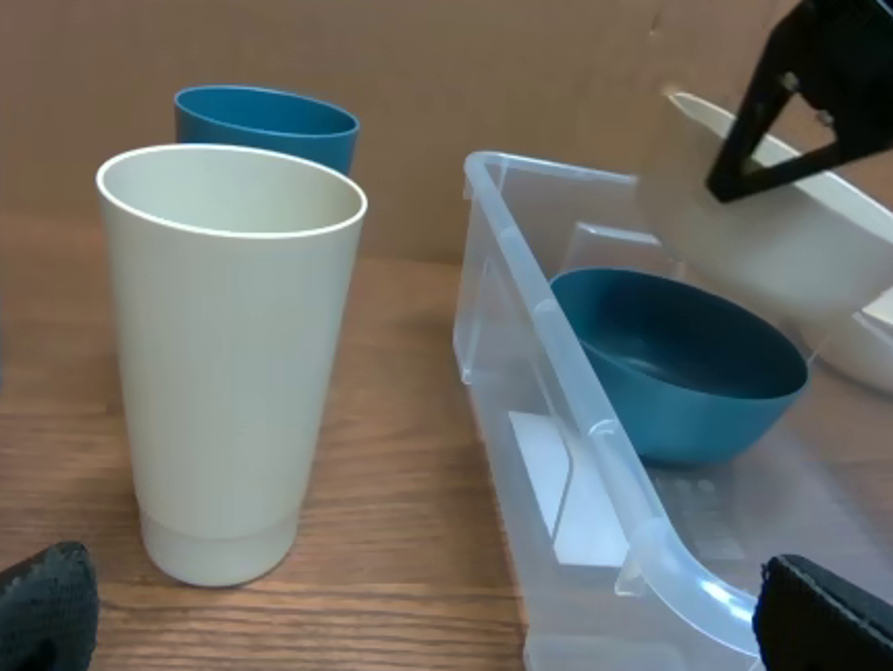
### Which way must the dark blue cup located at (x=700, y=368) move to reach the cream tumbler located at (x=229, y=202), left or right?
left

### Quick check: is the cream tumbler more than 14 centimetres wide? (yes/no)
No

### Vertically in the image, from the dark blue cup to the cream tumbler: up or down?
up

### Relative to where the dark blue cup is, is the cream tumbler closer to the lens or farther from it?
closer

